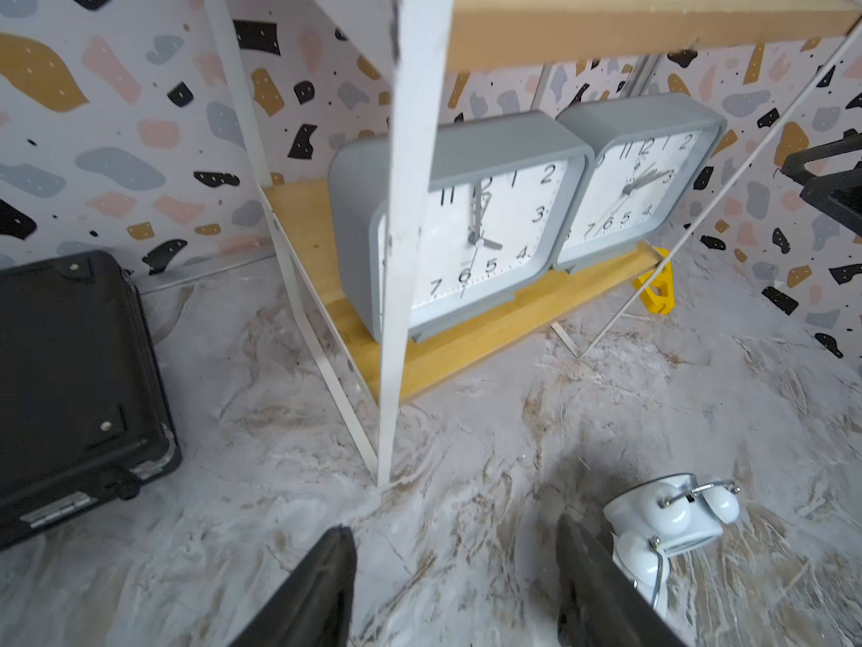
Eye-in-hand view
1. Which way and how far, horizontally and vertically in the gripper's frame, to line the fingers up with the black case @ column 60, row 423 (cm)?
left: 28.2, then down: 7.9
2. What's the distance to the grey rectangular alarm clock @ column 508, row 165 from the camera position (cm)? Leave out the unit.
17.2
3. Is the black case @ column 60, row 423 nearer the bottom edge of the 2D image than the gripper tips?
no
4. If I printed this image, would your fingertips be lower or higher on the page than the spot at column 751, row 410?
lower
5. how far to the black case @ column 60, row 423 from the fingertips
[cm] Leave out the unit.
32.6
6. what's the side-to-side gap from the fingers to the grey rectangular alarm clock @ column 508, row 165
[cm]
right: 2.4
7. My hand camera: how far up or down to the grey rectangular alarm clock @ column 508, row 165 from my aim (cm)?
up: 7.8
